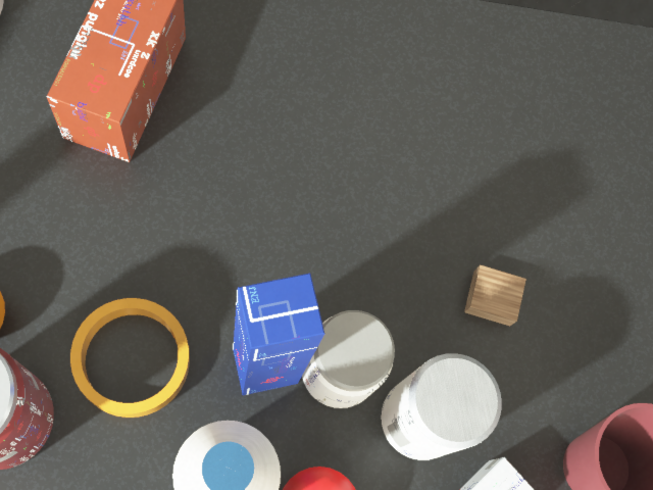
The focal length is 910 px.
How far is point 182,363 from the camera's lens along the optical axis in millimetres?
720

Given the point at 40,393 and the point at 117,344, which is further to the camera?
the point at 117,344

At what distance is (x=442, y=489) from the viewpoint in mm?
738

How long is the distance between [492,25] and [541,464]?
1.332 ft

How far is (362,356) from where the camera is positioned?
0.66 meters

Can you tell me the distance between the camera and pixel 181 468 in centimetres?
56.7

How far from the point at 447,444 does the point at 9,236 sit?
0.40 metres

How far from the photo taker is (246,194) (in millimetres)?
793

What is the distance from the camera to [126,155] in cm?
77.6

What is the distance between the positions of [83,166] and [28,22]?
0.491 ft

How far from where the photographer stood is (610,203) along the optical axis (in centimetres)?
82.9

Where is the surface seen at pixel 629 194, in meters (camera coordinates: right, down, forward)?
(0.273, -0.046, 0.834)

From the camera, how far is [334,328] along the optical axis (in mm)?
668

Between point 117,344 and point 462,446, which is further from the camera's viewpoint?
point 117,344

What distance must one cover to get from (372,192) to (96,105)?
24.9 centimetres

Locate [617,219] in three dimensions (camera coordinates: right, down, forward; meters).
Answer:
(0.260, -0.022, 0.825)
